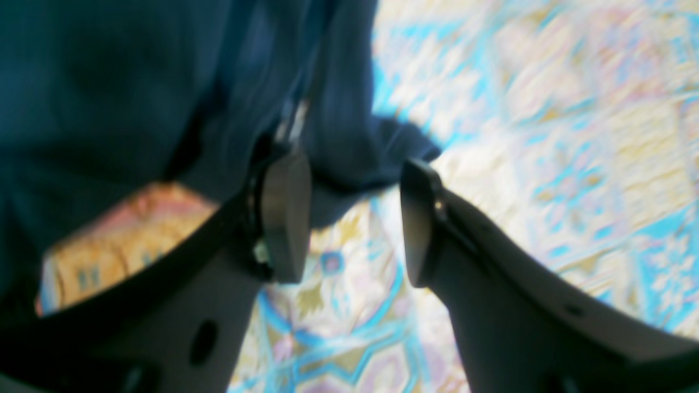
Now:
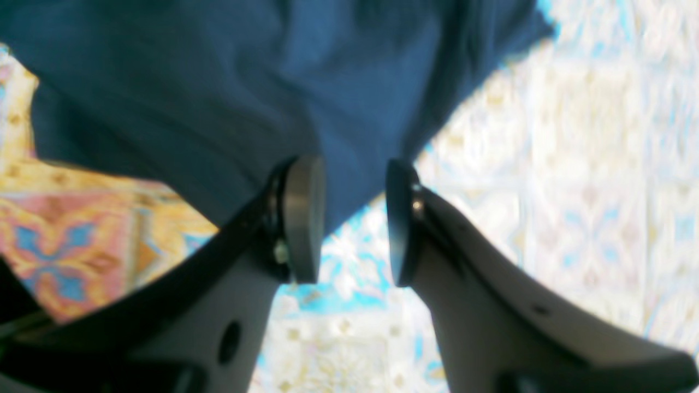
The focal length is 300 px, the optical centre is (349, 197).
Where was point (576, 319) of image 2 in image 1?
on the gripper
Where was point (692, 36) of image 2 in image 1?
[564, 107]
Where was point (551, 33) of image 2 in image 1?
[412, 142]
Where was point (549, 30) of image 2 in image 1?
[408, 140]
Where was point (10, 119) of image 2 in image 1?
out of view
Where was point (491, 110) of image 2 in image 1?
[359, 253]
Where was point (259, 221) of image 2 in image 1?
on the gripper
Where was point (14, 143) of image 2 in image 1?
out of view
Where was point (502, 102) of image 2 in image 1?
[369, 239]
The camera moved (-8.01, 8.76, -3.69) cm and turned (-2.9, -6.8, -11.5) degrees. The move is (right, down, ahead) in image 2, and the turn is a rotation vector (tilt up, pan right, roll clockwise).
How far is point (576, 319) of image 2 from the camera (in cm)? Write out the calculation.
Match in image 1: it moves with the camera, so can't triangulate
Depth by eye ≈ 5.1 cm
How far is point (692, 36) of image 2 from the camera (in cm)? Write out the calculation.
Match in image 1: (564, 107)
Lens distortion: too large to triangulate
Depth by eye ≈ 23.3 cm
